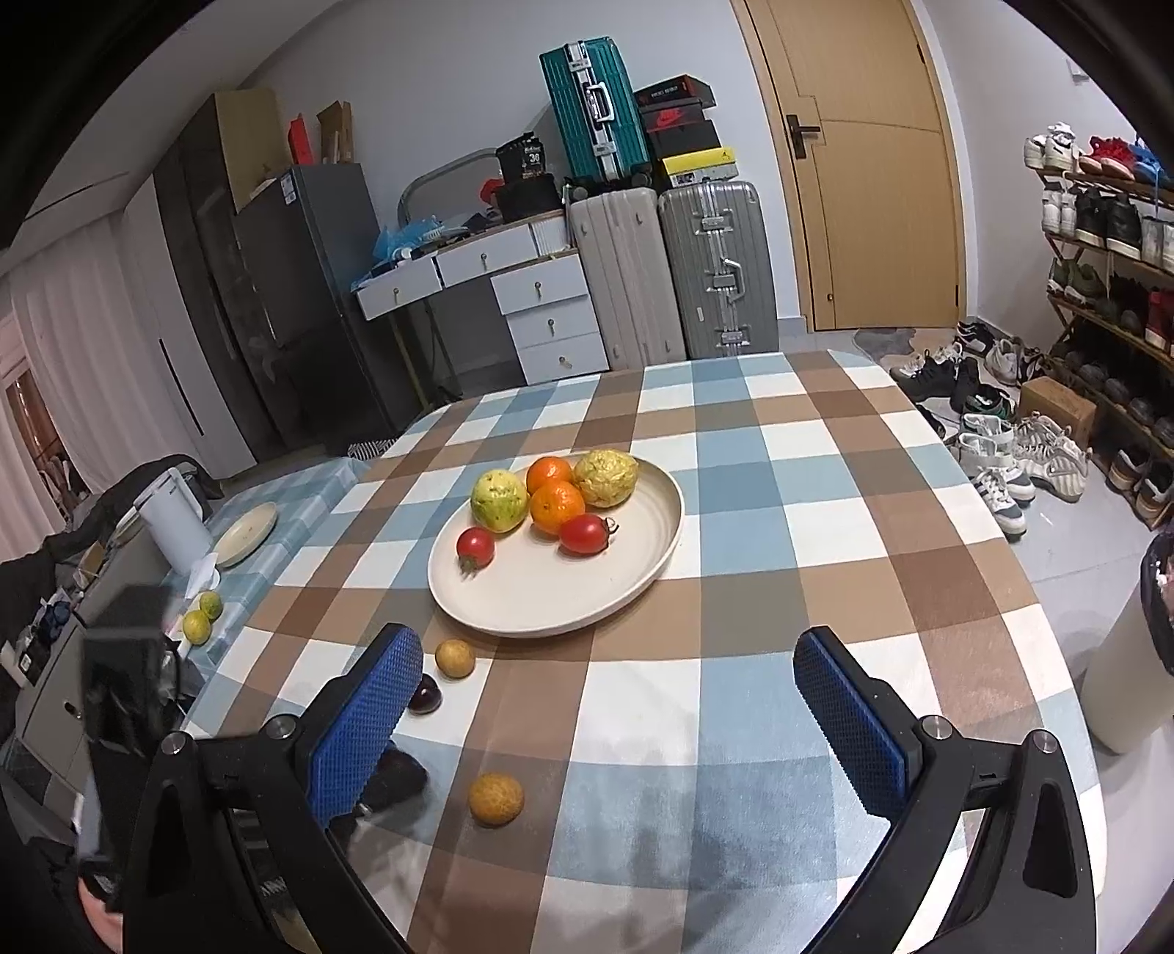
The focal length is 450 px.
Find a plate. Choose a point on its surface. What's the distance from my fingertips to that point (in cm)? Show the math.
Where the fingertips would meet: pixel (611, 630), depth ≈ 12.9 cm
Plate: pixel (536, 591), depth ≈ 32.4 cm
Forward = object depth − fingertip depth = 32.4 − 12.9 = 19.5 cm
Right of the fingertips ≈ -5.4 cm
Down from the fingertips ≈ 2.6 cm
Distance = √(forward² + right² + down²) = √(19.5² + (-5.4)² + 2.6²) = 20.4 cm
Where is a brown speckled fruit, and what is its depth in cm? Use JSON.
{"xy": [495, 796], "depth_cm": 18.5}
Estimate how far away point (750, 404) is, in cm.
48.0
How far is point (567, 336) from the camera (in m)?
1.784
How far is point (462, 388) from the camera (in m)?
2.234
